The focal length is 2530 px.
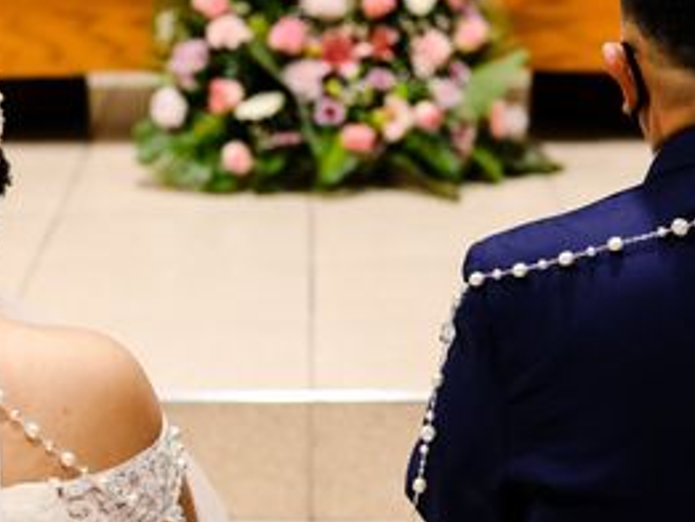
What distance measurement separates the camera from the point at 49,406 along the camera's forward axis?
225 cm

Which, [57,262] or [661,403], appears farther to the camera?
[57,262]

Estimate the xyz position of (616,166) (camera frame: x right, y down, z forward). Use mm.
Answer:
(600, -210, 5672)

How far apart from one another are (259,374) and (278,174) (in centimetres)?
152

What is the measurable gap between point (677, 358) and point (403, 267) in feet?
9.93

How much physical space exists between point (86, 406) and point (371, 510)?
1.74m

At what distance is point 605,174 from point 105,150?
1204 millimetres

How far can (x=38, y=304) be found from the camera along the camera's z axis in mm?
4546

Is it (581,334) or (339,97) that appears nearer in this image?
(581,334)

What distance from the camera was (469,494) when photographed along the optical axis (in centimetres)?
191

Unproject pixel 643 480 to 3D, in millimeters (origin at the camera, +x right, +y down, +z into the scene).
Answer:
(214, 159, 1829)

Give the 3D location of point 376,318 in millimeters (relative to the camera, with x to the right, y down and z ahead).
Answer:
(52, 101, 4460)

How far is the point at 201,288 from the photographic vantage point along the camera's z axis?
15.3 ft

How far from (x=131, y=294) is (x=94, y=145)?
4.75ft

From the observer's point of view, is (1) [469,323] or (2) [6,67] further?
(2) [6,67]

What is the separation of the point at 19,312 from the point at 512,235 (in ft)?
2.35

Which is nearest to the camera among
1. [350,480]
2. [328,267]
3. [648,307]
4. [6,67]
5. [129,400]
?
[648,307]

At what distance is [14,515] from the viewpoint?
2257 mm

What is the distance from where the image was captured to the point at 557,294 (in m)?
1.82

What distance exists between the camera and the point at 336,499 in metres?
3.95

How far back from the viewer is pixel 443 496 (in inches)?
75.7

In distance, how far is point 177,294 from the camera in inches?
182

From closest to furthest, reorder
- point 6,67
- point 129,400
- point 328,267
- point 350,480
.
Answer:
point 129,400, point 350,480, point 328,267, point 6,67
